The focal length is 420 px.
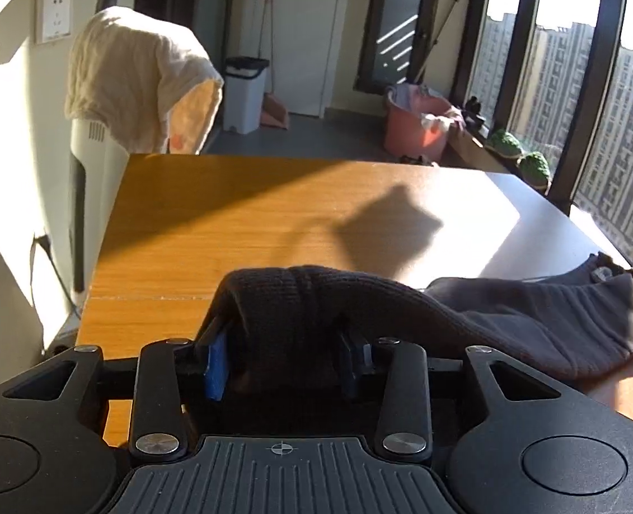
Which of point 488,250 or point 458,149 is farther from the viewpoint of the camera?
point 458,149

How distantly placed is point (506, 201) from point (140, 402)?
0.57 metres

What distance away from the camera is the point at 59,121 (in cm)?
63.1

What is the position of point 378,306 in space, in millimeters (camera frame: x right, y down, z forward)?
(20, 16, 133)

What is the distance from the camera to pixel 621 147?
116.4cm

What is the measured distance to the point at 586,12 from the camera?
4.141ft

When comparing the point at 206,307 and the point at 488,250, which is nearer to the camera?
the point at 206,307

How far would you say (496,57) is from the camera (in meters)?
2.16

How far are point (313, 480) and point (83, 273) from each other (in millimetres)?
695

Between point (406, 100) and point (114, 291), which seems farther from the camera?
point (406, 100)

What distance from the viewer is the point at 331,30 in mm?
2321

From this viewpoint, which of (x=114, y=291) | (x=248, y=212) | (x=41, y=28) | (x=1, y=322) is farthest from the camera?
(x=1, y=322)

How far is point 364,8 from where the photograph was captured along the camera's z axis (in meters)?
2.29

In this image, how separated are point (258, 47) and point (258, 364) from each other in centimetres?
257.5

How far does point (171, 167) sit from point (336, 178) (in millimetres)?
198

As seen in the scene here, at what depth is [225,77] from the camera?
1.99m

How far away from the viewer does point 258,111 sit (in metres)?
2.22

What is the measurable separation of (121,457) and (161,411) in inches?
0.54

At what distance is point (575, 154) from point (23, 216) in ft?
5.57

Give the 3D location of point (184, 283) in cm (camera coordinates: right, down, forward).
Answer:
(-9.6, 2.0, 29.8)

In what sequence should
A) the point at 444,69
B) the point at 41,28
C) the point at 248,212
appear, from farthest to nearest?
1. the point at 444,69
2. the point at 41,28
3. the point at 248,212

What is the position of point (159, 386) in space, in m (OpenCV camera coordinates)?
(-0.031, 0.027, 0.079)

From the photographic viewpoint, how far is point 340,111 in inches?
104.31
